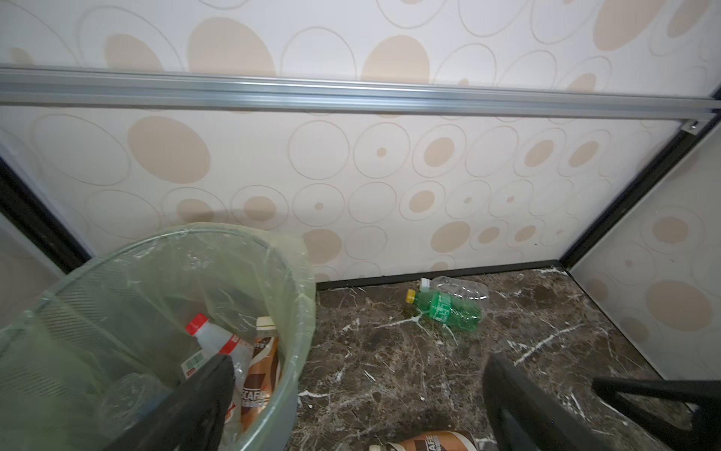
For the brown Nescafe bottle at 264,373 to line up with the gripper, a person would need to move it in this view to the right.
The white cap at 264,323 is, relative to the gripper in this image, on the left.
